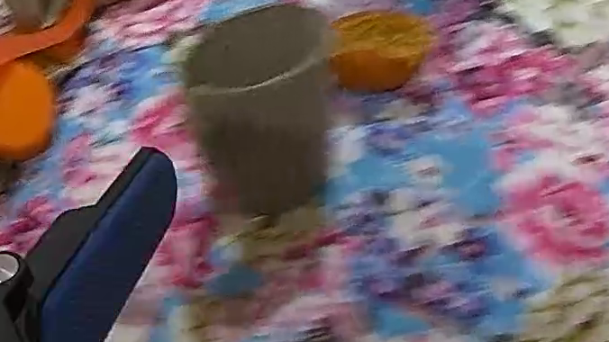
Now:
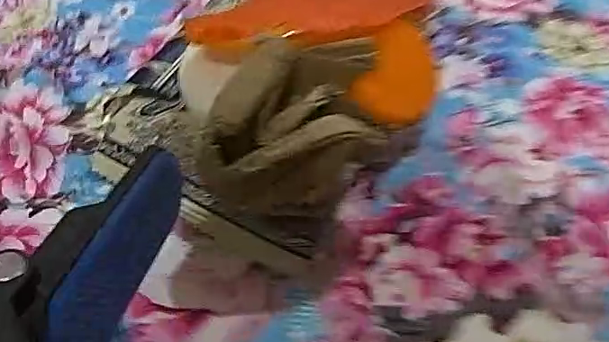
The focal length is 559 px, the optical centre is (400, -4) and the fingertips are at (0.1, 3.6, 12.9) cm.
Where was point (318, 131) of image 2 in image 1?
out of view
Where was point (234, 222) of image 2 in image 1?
out of view
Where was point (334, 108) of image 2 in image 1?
out of view
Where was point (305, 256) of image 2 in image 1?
out of view
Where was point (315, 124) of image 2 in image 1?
out of view
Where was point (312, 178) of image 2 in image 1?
out of view
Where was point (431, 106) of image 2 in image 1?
[57, 133]
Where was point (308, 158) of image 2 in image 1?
out of view
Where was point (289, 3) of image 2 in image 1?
out of view
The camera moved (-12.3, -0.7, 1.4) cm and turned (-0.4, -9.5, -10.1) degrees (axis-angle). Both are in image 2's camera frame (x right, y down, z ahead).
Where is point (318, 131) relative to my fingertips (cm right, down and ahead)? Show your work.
Same point in image 1: out of view, so can't triangulate
Estimated depth ≈ 13.6 cm
Right of the camera ≈ -2.1 cm
Down from the camera ≈ 3.4 cm
From the fingertips = (right, down, depth) - fingertips = (-2.1, 3.4, 13.6) - (0.1, 3.6, 12.9) = (-2.2, -0.2, 0.7) cm
Between the fingers? maybe
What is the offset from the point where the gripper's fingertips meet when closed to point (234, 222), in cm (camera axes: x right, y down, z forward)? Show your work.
Same point in image 1: out of view, so can't triangulate
Estimated depth ≈ 15.3 cm
Right of the camera ≈ -5.0 cm
Down from the camera ≈ 6.8 cm
From the fingertips = (right, down, depth) - fingertips = (-5.0, 6.8, 15.3) - (0.1, 3.6, 12.9) = (-5.1, 3.2, 2.4) cm
Between the fingers? no
